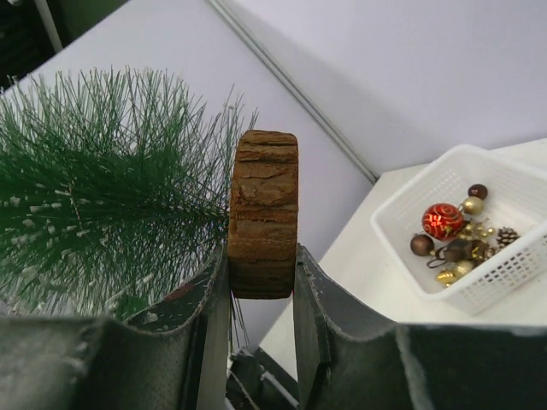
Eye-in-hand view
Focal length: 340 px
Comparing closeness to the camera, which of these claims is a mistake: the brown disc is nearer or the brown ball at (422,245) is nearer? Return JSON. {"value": "the brown ball is nearer"}
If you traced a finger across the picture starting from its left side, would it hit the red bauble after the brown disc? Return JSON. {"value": "yes"}
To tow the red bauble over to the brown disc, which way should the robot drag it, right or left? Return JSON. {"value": "left"}
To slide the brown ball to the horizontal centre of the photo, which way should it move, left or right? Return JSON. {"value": "left"}
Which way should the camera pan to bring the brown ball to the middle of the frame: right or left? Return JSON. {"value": "right"}
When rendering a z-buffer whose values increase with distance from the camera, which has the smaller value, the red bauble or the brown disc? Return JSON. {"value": "the brown disc"}
